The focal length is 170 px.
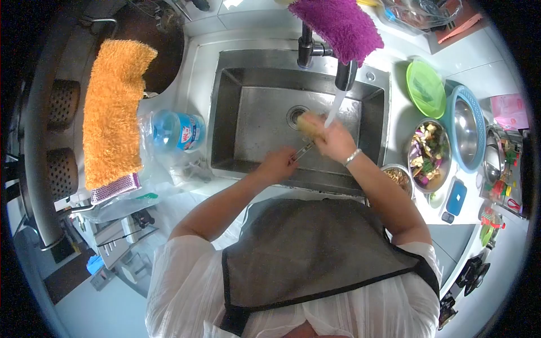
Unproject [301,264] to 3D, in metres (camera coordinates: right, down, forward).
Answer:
(0.043, 0.118, 0.208)

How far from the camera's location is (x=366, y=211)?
0.332m

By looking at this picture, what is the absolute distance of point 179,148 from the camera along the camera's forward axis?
429mm

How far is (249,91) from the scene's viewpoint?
0.715 metres

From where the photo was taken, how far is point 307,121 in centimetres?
41.0

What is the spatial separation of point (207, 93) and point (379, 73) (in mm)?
602

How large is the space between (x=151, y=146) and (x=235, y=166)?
54.0cm

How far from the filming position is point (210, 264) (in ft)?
0.726

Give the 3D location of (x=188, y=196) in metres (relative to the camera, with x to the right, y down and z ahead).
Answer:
(-0.866, 0.212, 1.690)

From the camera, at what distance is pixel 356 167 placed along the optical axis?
14.13 inches

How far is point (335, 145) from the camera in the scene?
38.1 cm

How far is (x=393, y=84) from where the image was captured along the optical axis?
415mm

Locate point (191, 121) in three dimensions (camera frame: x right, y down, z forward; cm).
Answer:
(-23.1, -16.3, 45.7)

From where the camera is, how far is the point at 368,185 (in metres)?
0.334
